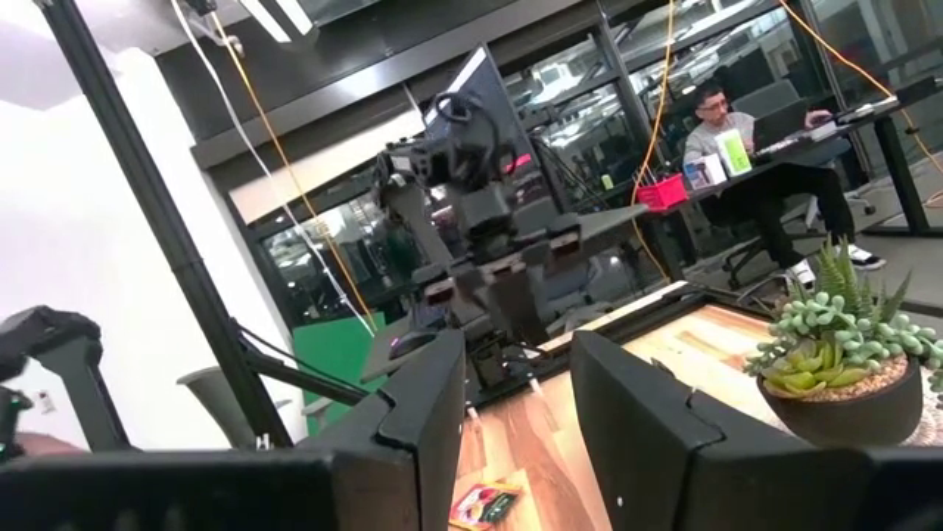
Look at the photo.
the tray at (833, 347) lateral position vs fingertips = 238 mm right.
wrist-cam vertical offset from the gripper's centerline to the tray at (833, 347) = 117 mm down.
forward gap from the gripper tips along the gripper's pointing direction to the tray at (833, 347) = 200 mm.
